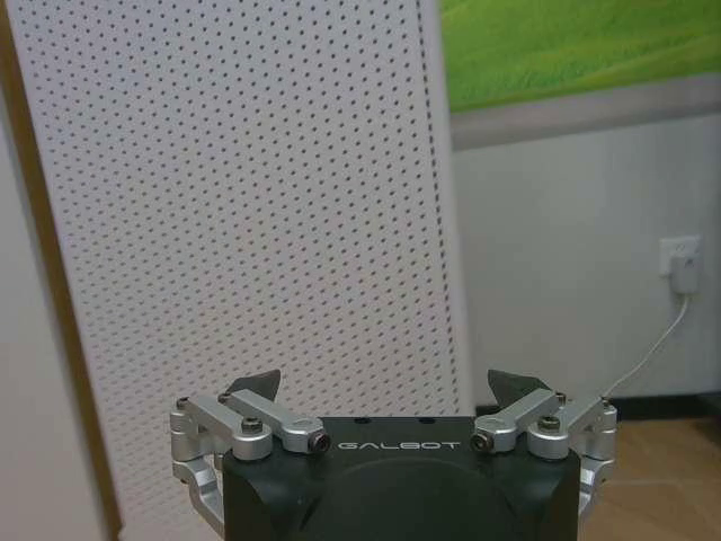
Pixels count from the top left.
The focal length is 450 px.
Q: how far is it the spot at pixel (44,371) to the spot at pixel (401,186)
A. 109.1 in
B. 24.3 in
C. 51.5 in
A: B
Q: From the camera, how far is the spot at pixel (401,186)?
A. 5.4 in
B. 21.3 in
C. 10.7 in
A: B
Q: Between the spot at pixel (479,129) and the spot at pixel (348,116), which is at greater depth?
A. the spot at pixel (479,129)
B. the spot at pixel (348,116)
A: A
